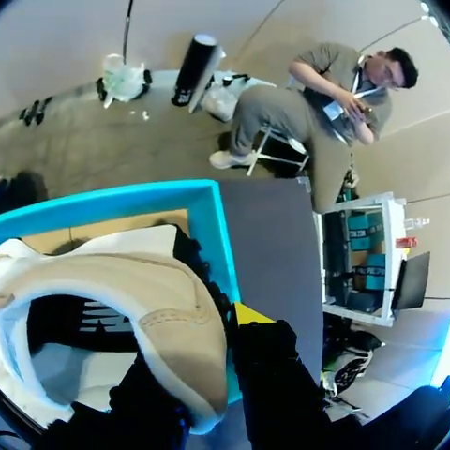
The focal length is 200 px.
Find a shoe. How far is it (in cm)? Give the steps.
Location: (222, 159)
Edges: (209, 160), (254, 160)
Apparent span = 254 - 209 = 45 px
True span ≈ 29.0 cm
Distance from the camera = focal length * true span / apparent span = 200 * 29.0 / 45 = 128.9 cm
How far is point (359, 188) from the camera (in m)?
1.63
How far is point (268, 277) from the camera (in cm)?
40.2
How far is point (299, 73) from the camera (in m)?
0.65
